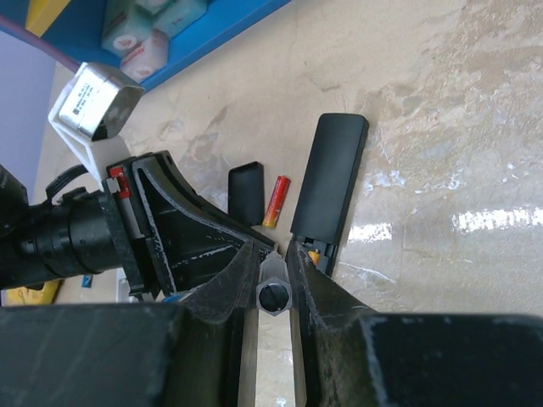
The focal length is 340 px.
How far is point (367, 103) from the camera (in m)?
0.246
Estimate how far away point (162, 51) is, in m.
0.406
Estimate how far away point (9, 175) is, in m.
0.208
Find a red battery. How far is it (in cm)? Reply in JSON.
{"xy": [282, 184], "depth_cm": 27.3}
